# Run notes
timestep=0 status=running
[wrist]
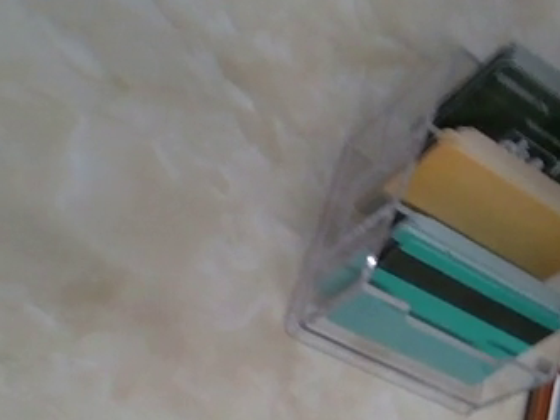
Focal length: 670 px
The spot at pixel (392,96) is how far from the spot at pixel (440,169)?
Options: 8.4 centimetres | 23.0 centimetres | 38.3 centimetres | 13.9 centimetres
8.4 centimetres
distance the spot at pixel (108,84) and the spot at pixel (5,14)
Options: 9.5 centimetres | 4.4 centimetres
4.4 centimetres
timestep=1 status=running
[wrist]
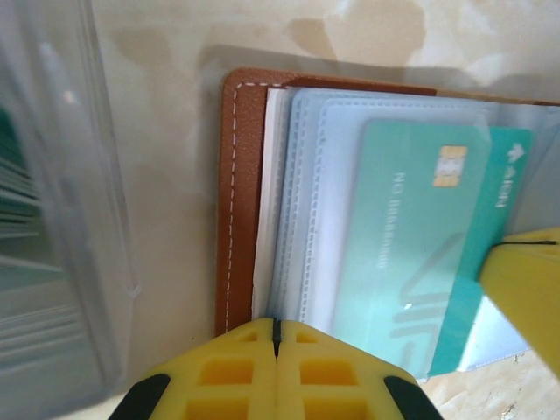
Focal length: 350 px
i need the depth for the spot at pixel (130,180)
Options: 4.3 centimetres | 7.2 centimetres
7.2 centimetres
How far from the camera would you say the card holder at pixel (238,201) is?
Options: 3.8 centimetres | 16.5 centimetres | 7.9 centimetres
7.9 centimetres
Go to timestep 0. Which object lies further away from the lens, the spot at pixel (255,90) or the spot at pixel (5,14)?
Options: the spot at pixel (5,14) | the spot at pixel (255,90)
the spot at pixel (255,90)
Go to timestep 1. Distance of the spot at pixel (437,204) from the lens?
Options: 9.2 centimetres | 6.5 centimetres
9.2 centimetres
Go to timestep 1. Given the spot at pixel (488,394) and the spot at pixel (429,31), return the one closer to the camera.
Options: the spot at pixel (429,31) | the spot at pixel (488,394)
the spot at pixel (429,31)
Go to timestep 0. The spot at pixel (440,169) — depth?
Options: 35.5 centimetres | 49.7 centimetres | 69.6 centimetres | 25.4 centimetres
25.4 centimetres
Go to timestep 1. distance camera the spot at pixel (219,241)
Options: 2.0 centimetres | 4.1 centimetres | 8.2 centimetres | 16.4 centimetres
8.2 centimetres
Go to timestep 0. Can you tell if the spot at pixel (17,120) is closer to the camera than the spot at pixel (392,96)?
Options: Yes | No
Yes
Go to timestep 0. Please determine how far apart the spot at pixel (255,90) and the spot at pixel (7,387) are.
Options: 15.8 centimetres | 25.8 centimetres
15.8 centimetres
